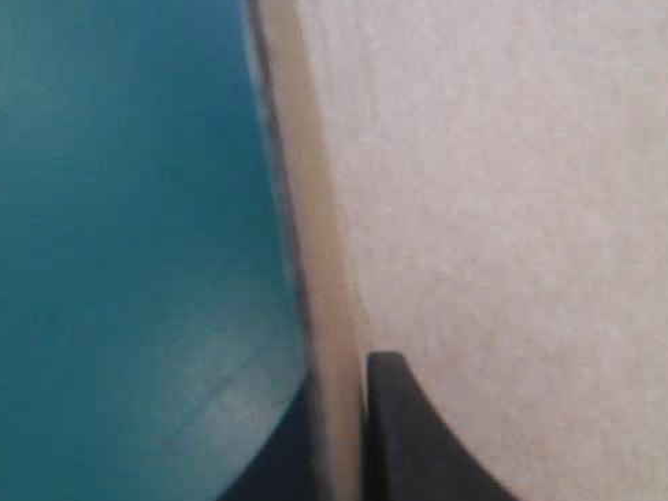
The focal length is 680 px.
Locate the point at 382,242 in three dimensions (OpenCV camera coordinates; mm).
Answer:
(16, -2, 221)

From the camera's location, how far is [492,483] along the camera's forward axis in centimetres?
7.7

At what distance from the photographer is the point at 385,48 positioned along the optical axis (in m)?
0.210

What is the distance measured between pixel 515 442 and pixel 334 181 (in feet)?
0.345

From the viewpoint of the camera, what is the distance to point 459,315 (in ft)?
0.726

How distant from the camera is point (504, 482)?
0.748 feet

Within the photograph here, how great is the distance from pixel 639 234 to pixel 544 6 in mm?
76

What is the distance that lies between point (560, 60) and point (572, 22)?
0.038 ft

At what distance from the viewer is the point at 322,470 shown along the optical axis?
0.081 meters

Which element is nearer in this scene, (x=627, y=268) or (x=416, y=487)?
(x=416, y=487)

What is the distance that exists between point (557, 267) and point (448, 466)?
0.480ft

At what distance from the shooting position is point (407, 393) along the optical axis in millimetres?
100

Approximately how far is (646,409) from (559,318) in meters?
0.041

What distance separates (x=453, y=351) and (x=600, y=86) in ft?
0.311

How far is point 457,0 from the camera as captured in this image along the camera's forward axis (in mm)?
204

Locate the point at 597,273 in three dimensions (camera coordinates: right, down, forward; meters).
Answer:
(0.083, 0.007, 0.213)

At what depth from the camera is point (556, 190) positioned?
210 mm

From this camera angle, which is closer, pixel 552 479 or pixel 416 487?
pixel 416 487

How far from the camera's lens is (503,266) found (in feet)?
0.711

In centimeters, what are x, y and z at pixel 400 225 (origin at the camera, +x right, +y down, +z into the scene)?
(2.2, -0.8, 21.9)

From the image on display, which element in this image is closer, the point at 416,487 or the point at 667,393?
the point at 416,487
